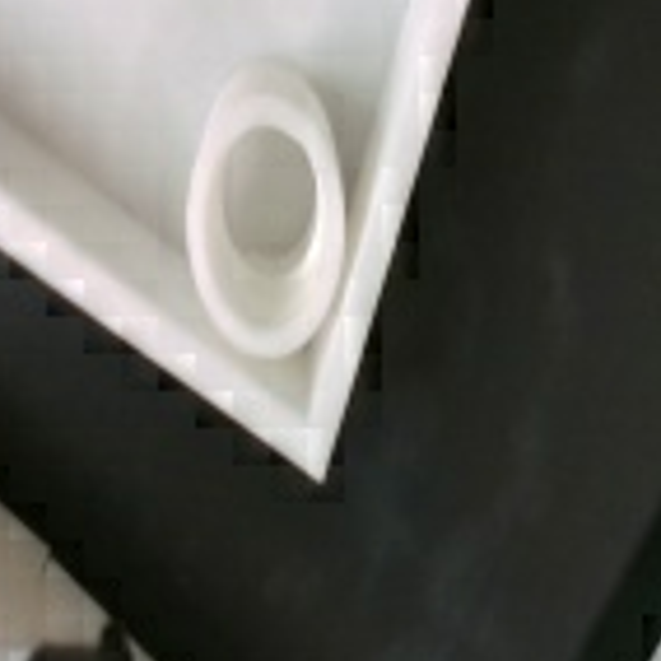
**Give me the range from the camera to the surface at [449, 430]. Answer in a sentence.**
Its depth is about 7.8 inches.

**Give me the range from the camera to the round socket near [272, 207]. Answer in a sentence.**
Its depth is about 7.1 inches.

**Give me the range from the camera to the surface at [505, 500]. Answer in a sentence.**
Its depth is about 8.0 inches.

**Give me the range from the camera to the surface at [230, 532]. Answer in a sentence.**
Its depth is about 7.9 inches.

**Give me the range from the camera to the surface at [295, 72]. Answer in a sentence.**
Its depth is about 6.9 inches.

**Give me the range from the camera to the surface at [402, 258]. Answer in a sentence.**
Its depth is about 7.4 inches.

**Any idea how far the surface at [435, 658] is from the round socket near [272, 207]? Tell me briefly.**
Around 3.5 inches, point to point.

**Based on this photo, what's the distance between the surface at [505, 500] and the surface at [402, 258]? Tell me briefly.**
About 2.0 inches.

